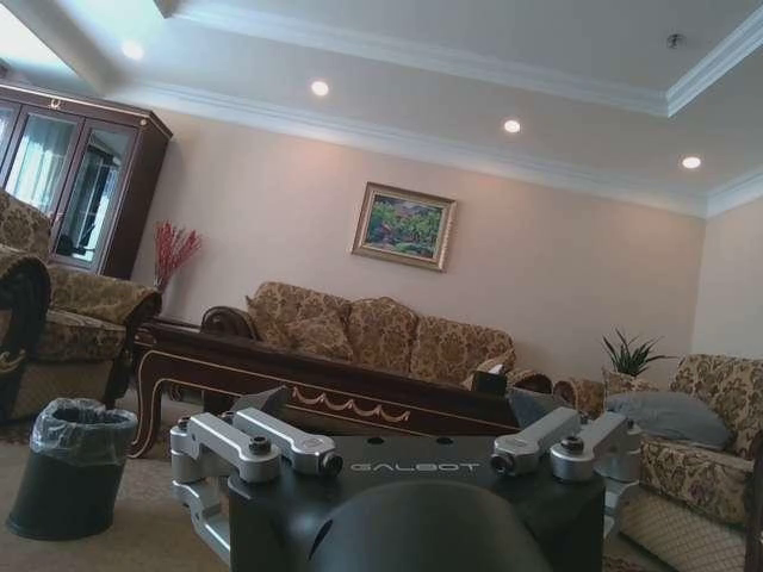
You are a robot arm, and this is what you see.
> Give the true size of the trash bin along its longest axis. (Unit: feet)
1.2
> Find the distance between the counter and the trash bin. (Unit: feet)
2.9
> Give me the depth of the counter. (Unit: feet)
5.9
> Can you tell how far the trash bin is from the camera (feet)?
3.6
